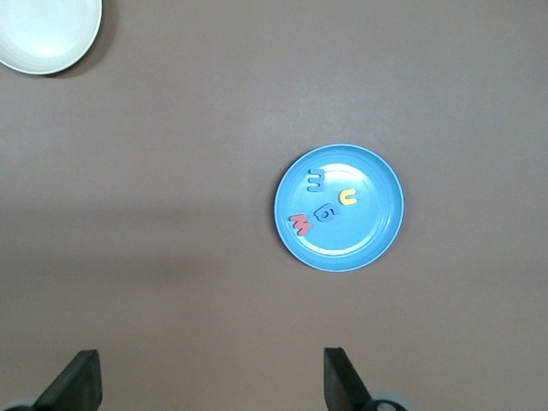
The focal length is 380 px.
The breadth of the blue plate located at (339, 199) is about 19.8 cm.
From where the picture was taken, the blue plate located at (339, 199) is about 59.8 cm away.
